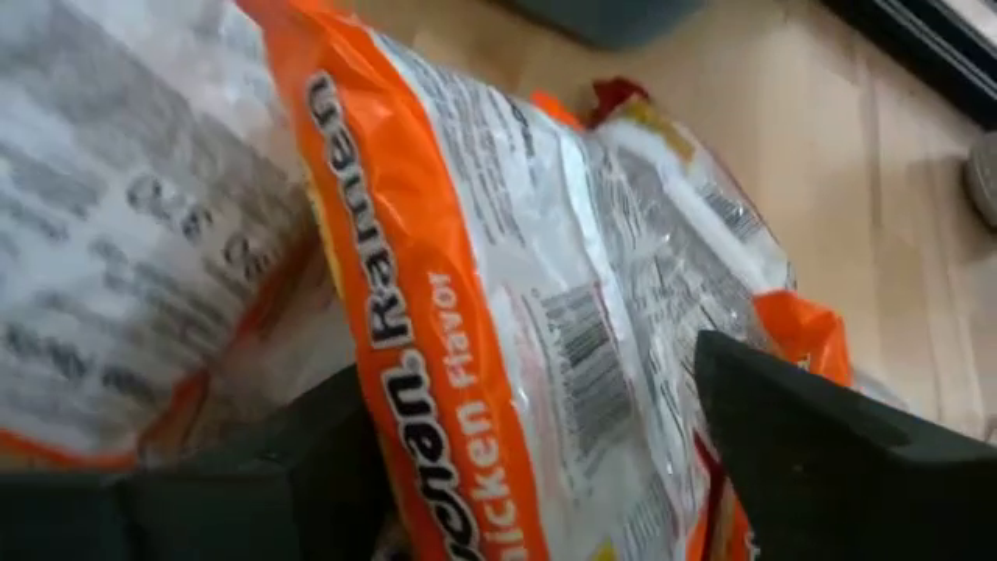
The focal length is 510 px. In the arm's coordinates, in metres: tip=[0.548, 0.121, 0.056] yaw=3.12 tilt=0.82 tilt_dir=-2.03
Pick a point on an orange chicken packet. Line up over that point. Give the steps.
Orange chicken packet: at (514, 314)
Spot straight below the gripper: (548, 367)
Offset right in the image ≈ -0.023 m
Offset up in the image ≈ 0.002 m
Image right, in the arm's axes = (cos(yaw), sin(yaw)) = (cos(3.12), sin(3.12)) = (-1.000, 0.022)
Image up, in the arm's axes = (-sin(yaw), cos(yaw)) = (-0.022, -1.000)
Move = offset right × image right + offset up × image up = -0.023 × (-1.000, 0.022) + 0.002 × (-0.022, -1.000) = (0.023, -0.003) m
Goal = tip + move = (0.548, 0.121) + (0.023, -0.003) = (0.571, 0.118) m
Distance to move = √(0.023² + (-0.003)²) = 0.023 m
Lined up before moving (within 0.02 m)? 0.023 ≥ 0.02, so no
